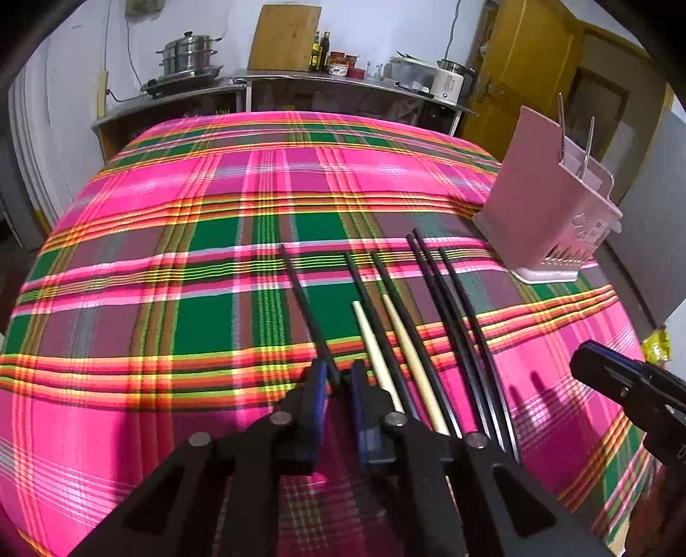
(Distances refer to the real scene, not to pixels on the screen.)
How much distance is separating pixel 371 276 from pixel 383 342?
0.048m

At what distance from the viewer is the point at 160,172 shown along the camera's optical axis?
21.9cm

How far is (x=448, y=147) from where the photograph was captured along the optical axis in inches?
16.48

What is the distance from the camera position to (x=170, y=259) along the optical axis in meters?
0.151

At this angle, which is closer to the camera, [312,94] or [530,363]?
[530,363]

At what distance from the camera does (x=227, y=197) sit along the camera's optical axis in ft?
0.655

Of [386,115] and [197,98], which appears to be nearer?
[197,98]

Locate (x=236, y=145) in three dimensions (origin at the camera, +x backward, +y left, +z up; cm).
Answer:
(-27.2, 13.0, 19.4)

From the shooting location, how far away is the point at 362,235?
19.4 centimetres

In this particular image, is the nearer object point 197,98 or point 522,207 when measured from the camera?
point 522,207

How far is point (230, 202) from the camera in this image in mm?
196

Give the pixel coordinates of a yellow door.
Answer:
(528, 64)

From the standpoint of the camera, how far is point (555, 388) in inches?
5.37

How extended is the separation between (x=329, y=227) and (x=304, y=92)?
136.9 cm

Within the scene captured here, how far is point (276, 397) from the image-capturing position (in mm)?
116

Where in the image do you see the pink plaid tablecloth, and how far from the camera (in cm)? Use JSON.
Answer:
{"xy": [179, 214], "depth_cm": 18.0}

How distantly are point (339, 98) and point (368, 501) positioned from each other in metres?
1.589

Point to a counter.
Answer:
(293, 73)

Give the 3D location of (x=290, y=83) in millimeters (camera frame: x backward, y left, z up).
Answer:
(-996, 255, 1114)

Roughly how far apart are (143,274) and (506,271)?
0.289 metres
